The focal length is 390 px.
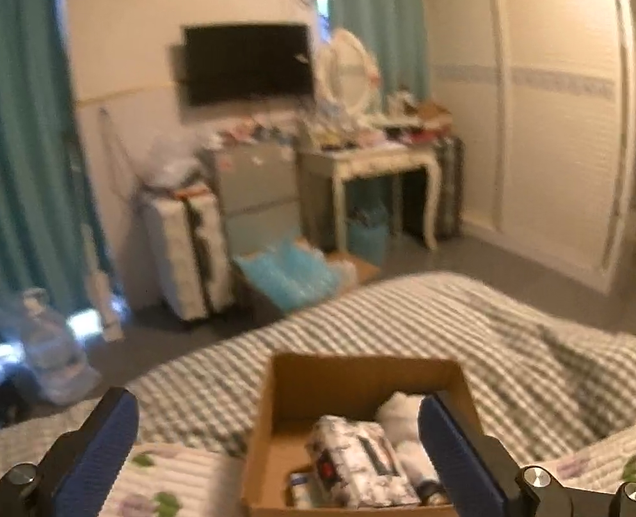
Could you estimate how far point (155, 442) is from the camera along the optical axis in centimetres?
40.3

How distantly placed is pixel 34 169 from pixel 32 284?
606mm

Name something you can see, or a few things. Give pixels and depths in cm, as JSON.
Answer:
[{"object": "brown cardboard box", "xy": [279, 414], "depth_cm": 44.3}, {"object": "white rolled cloth", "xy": [400, 414], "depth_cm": 40.4}, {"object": "floral tissue paper pack", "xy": [359, 462], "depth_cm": 33.1}]

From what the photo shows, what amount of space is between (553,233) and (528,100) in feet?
2.649

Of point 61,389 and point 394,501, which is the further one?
point 61,389

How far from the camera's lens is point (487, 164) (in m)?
2.418

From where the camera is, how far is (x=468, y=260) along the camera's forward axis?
91.11 inches

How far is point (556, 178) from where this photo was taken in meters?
1.987

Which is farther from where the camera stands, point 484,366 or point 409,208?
point 409,208

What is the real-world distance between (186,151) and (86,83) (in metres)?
0.637

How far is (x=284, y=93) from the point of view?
205.0 centimetres

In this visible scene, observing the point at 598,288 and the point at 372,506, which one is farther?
the point at 598,288

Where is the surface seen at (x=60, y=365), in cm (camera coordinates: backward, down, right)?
(-129.7, 41.5, -102.3)

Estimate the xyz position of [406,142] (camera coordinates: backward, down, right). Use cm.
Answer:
(-214.5, -65.8, 50.9)

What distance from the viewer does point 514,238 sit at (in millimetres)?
2379

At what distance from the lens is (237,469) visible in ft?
1.261

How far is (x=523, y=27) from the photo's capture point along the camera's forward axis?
1799 mm

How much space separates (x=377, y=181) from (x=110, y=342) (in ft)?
6.047
